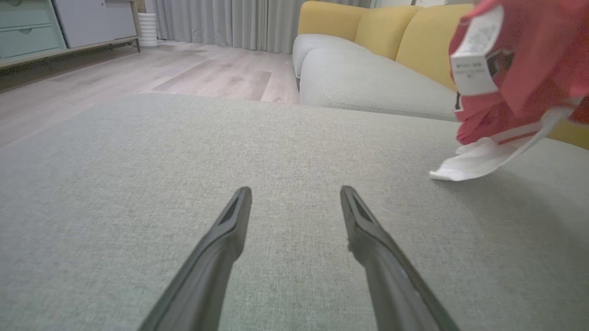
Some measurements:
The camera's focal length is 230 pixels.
Which is further off, the surface at 127,40 or the surface at 93,141?
the surface at 127,40
Would the surface at 253,66 be farther from the viewpoint than the surface at 84,271?
yes
From where this photo was taken, how far away is the surface at 63,78? Write numbers in words.
five feet
Where along the depth axis is the surface at 262,125, counting from the camera? Write numbers in words.
one foot
